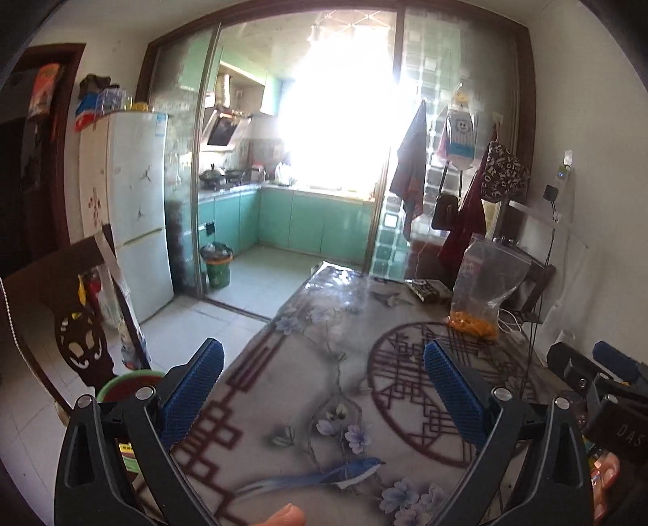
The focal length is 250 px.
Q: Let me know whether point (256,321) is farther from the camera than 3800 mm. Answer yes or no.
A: No.
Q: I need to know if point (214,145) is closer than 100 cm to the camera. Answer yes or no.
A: No.
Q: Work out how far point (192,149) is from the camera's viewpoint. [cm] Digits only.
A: 137.0
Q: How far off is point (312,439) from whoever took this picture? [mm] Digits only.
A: 307
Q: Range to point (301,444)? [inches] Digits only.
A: 11.7
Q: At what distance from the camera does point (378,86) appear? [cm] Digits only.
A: 236.4
